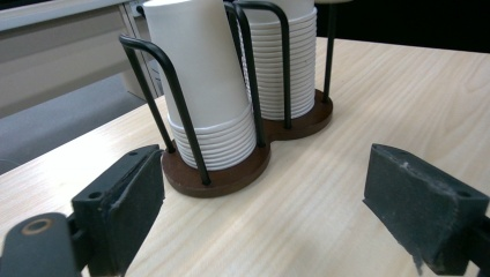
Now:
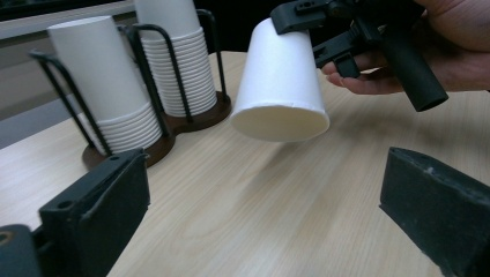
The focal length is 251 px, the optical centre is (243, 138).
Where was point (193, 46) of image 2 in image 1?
[307, 32]
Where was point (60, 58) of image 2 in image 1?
[155, 46]
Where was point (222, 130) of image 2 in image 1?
[330, 142]
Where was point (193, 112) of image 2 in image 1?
[292, 115]
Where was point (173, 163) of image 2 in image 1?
[277, 184]
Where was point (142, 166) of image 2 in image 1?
on the gripper
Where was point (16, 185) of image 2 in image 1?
hidden
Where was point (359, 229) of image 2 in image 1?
out of view
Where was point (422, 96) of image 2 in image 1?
out of view
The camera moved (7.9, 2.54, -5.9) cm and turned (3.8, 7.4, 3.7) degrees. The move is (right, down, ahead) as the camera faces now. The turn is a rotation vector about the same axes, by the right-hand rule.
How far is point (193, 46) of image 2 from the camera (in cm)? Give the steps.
Same point in image 1: (307, 32)
Lens distortion: small
With the camera's turn undone = (307, 32) rotated by (-3.8, -7.4, -3.7) degrees = (266, 51)
Shift in x = 266 − 193 = 73 px
Pixels from centre = 266 − 243 = 23 px
Depth = (focal length × move right − pixels from centre × move ahead) ÷ shift = (251 × 7.9 − 23 × (-5.9)) ÷ 73 = (1982.9 − (-135.7)) ÷ 73 = 2118.6 ÷ 73 = 29.0 cm
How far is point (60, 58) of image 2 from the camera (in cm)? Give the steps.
Same point in image 1: (155, 46)
Lens distortion: small
With the camera's turn undone = (155, 46) rotated by (-3.8, -7.4, -3.7) degrees = (114, 67)
Shift in x = 114 − 60 = 54 px
Pixels from centre = 114 − 243 = -129 px
Depth = (focal length × move right − pixels from centre × move ahead) ÷ shift = (251 × 7.9 − (-129) × (-5.9)) ÷ 54 = (1982.9 − 761.1) ÷ 54 = 1221.8 ÷ 54 = 22.6 cm
